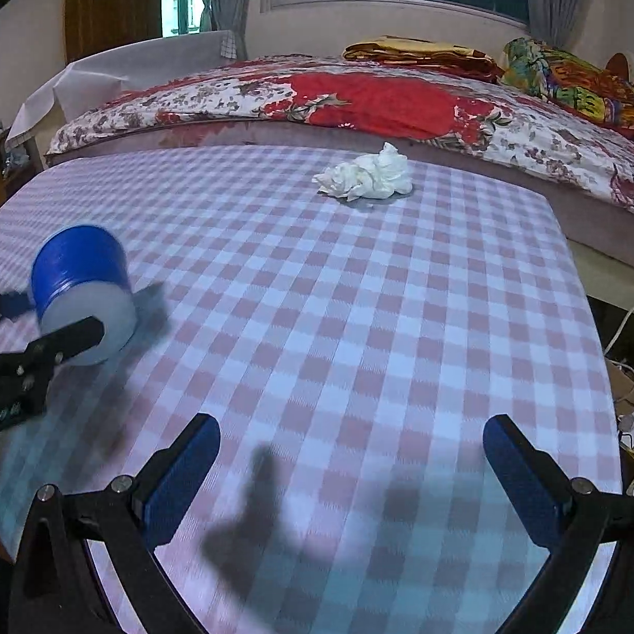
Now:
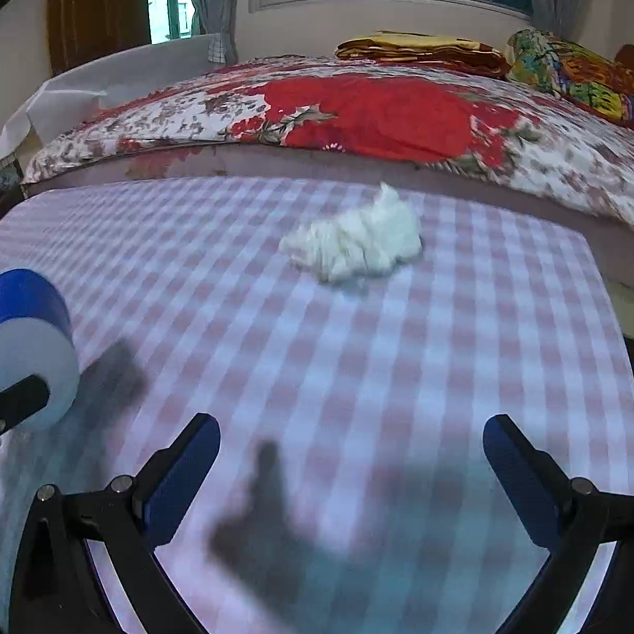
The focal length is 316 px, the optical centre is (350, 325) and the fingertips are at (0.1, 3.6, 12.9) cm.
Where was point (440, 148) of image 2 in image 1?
[431, 129]
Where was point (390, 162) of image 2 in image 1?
[390, 138]
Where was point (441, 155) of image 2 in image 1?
[431, 134]
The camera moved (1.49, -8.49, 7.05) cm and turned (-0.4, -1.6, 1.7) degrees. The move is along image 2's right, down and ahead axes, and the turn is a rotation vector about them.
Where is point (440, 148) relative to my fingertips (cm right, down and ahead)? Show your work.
In image 1: (431, 129)
Lens distortion: too large to triangulate
Estimated depth ~ 26.8 cm
Right of the camera ~ 8.9 cm
Down from the camera ~ -17.5 cm
Offset = (right, down, depth) - fingertips = (8.9, -17.5, 26.8) - (0.1, 3.6, 12.9) = (8.8, -21.1, 13.9) cm
Is that point where the fingertips would close? no
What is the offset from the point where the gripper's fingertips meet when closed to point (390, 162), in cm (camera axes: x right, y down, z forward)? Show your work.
In image 1: (390, 138)
Lens distortion: too large to triangulate
Estimated depth ~ 29.3 cm
Right of the camera ~ 4.0 cm
Down from the camera ~ -16.8 cm
Offset = (right, down, depth) - fingertips = (4.0, -16.8, 29.3) - (0.1, 3.6, 12.9) = (3.9, -20.4, 16.4) cm
Is that point where the fingertips would close? no
